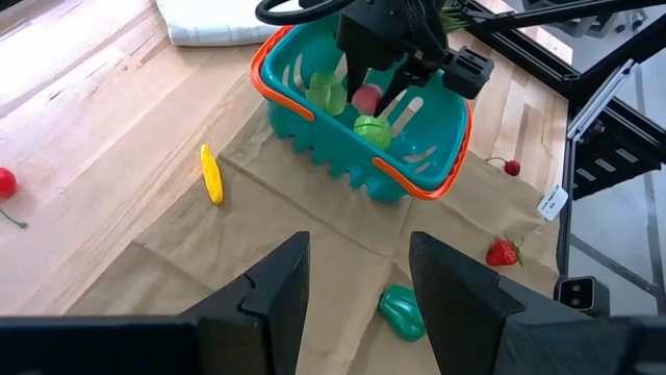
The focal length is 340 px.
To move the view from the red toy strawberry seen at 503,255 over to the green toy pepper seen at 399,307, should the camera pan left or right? Left.
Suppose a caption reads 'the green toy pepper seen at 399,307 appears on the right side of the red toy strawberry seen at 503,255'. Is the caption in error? Yes.
